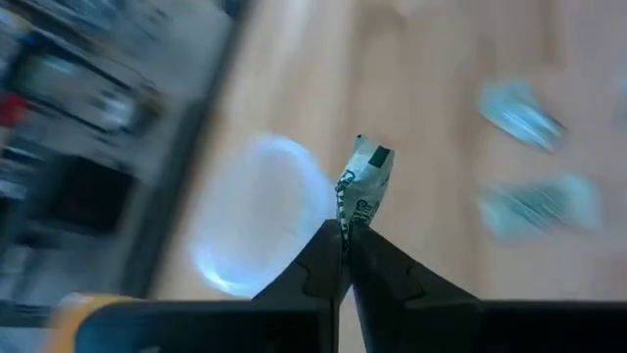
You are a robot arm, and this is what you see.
The point at 32,76 appears at a camera distance of 278.3 cm.
The front-to-back separation from the point at 565,37 back to the point at 330,99 is 11.5 cm.
As far as I can tell, the point at 327,242 is 8.7 cm from the camera.
Of the point at 18,285 and the point at 182,252, the camera is closer to the point at 182,252.
